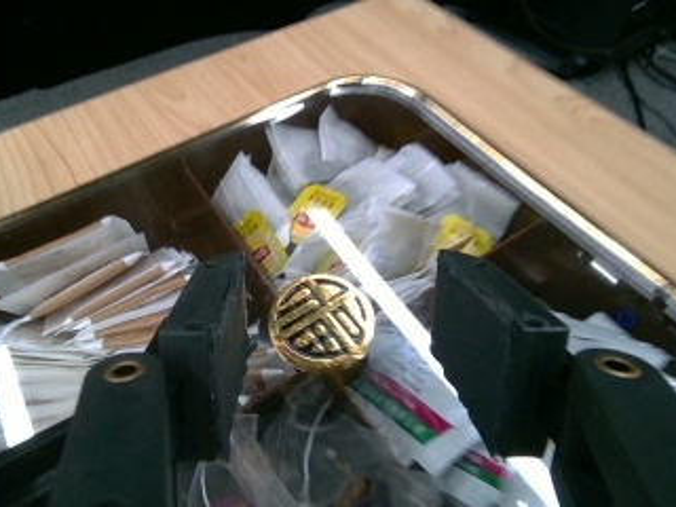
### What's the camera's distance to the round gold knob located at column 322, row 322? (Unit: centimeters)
15 cm

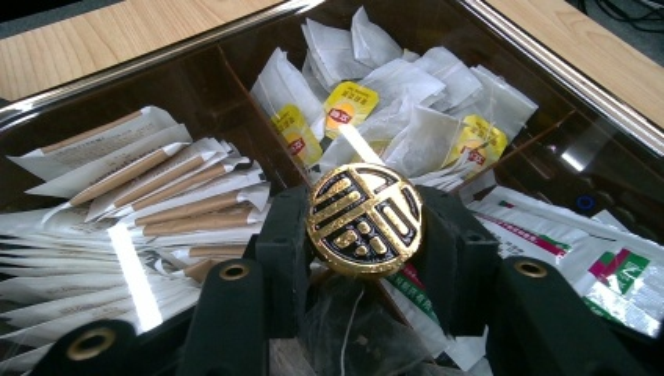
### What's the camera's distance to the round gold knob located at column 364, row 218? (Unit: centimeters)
9 cm

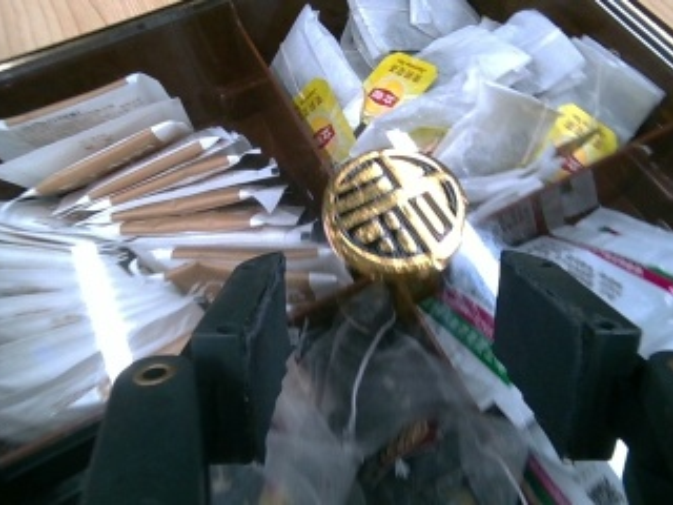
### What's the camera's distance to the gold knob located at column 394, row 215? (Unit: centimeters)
11 cm

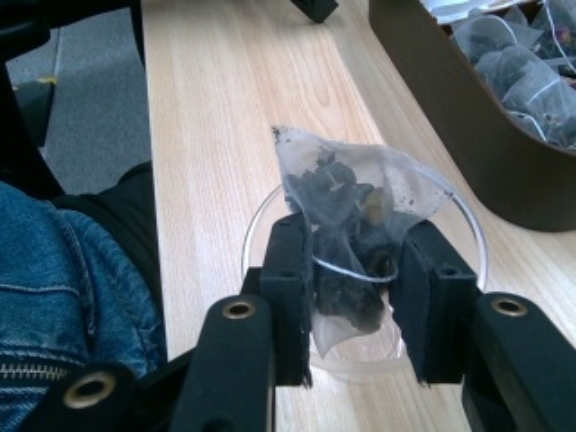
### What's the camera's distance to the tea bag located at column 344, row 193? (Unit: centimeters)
9 cm

